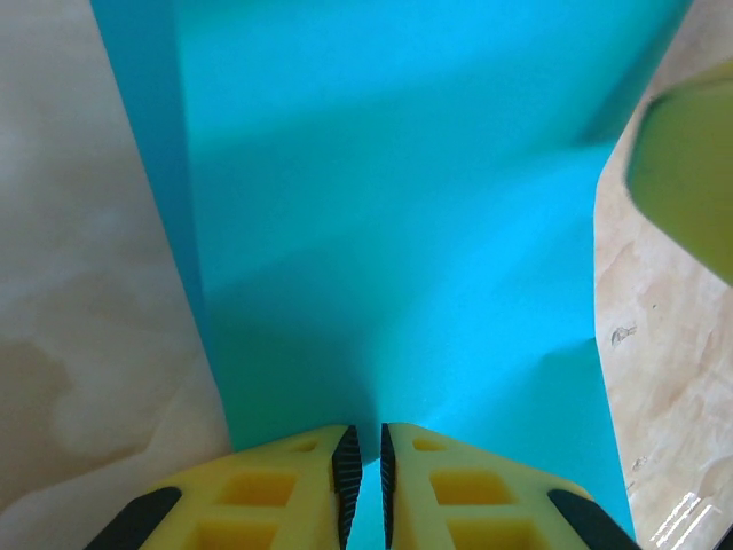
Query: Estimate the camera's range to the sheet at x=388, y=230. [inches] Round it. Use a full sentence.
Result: The camera sees the sheet at x=388, y=230 at a depth of 3 inches.
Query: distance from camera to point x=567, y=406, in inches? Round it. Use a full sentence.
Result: The distance from the camera to point x=567, y=406 is 5 inches.
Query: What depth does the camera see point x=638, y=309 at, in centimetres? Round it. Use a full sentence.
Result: The depth of point x=638, y=309 is 14 centimetres.
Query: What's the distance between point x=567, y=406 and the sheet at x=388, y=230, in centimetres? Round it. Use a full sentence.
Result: Point x=567, y=406 and the sheet at x=388, y=230 sit about 9 centimetres from each other.
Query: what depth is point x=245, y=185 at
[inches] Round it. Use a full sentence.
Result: From the lens, point x=245, y=185 is about 3 inches away.
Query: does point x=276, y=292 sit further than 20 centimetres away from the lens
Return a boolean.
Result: False
